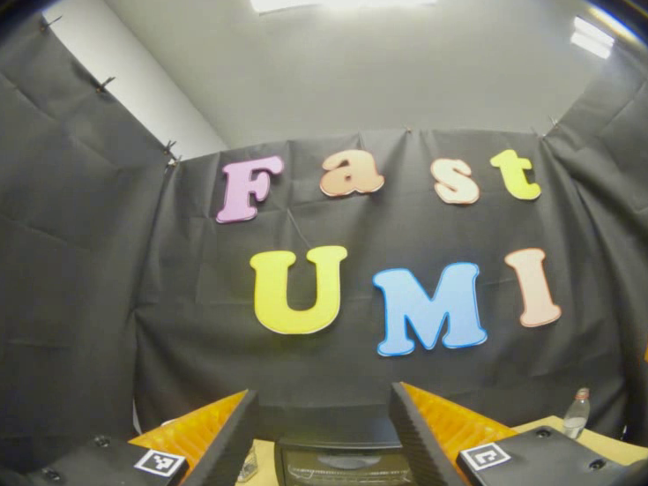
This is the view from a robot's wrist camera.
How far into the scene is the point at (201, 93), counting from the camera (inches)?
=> 89.8
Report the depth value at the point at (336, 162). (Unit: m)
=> 1.219
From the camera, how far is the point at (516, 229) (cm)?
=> 92.9
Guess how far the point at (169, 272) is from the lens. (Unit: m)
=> 1.030
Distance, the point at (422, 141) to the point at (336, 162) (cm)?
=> 44.1
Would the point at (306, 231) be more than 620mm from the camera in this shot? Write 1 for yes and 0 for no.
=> 1
